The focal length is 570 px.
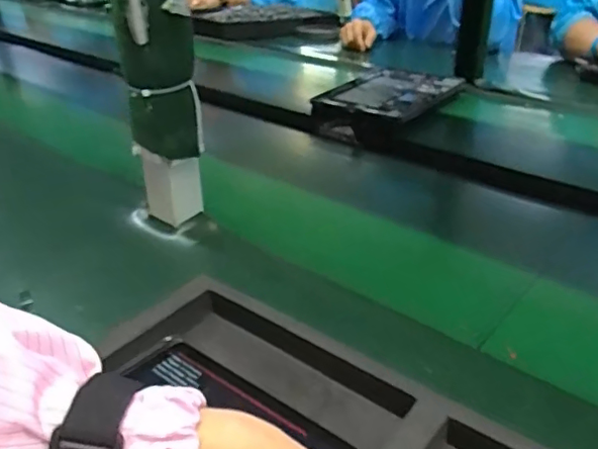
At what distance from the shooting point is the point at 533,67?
1.312 metres

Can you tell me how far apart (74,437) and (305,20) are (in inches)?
54.98

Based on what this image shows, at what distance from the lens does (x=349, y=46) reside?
1331 millimetres

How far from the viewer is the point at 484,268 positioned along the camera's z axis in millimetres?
529

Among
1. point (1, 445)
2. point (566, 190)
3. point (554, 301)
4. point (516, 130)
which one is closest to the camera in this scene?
point (1, 445)

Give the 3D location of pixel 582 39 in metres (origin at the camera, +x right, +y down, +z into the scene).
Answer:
(0.586, -0.381, 1.175)

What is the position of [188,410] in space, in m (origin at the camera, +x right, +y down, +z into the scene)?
(-0.045, 0.076, 0.233)

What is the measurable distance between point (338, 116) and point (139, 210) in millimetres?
391

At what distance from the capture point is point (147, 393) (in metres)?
0.236

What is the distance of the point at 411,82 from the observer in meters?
1.009

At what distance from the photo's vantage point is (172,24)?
48.9cm

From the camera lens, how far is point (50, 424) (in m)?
0.225

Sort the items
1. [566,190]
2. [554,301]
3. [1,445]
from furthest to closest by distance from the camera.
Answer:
[566,190]
[554,301]
[1,445]

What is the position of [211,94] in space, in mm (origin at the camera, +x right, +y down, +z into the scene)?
(-159, -237, 1035)

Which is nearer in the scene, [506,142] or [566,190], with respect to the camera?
[566,190]

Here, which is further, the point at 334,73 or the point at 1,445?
the point at 334,73

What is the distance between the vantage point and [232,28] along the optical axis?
4.611ft

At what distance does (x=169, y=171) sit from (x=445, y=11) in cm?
106.4

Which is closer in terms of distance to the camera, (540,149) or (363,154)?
(363,154)

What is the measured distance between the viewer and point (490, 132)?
96.6 centimetres

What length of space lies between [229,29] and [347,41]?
0.302 meters

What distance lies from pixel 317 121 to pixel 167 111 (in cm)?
40.7

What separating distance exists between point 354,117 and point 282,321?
52.7 cm
